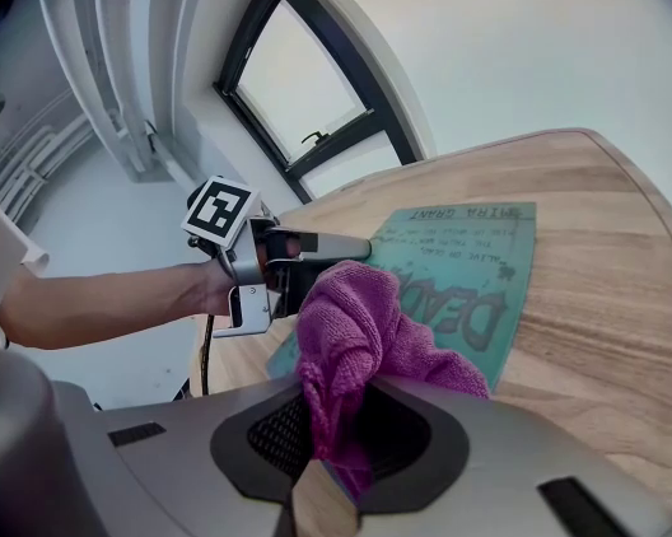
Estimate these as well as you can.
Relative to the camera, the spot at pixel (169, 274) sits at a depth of fifteen centimetres.
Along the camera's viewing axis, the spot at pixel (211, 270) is seventeen centimetres out.
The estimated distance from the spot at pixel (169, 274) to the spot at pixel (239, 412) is seventeen centimetres.
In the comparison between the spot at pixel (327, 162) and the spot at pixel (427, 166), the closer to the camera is the spot at pixel (427, 166).
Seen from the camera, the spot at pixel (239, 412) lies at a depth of six centimetres.
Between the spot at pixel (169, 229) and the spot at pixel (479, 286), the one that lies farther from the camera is the spot at pixel (169, 229).
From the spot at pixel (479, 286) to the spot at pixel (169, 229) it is two hundred thirty-eight centimetres.
